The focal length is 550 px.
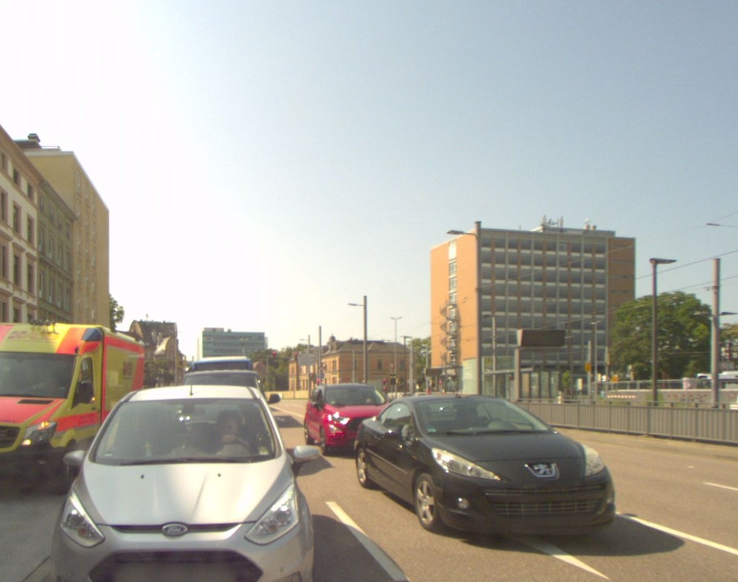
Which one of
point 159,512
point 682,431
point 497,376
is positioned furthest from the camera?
point 497,376

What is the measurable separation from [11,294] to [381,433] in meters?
30.5

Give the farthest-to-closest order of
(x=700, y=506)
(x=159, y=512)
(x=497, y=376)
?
(x=497, y=376) → (x=700, y=506) → (x=159, y=512)

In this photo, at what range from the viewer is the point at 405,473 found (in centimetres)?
610

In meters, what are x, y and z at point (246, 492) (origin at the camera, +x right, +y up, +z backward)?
(-0.79, -1.28, -3.34)

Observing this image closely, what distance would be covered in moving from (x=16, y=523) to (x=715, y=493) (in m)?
10.2

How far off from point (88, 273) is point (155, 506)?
53.8 m

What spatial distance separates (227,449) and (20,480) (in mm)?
3562

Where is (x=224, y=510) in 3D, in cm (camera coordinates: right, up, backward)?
(-89, -134, -314)

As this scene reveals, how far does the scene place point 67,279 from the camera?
42.2 metres

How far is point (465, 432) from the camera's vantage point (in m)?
7.36

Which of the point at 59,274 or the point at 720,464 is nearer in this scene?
the point at 720,464

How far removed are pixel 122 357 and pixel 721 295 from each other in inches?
1082

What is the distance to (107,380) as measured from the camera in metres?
8.84

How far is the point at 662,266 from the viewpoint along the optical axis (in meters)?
17.0

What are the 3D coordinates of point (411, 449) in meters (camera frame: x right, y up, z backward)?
(0.47, -1.99, -7.07)

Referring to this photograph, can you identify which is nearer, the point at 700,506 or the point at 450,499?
the point at 450,499

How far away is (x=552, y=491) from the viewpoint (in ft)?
17.5

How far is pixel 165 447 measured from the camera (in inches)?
193

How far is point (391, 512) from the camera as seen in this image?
7.12 meters

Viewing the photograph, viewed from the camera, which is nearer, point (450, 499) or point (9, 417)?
point (450, 499)

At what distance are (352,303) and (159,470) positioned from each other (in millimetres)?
41577

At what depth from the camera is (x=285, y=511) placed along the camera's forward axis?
132 inches
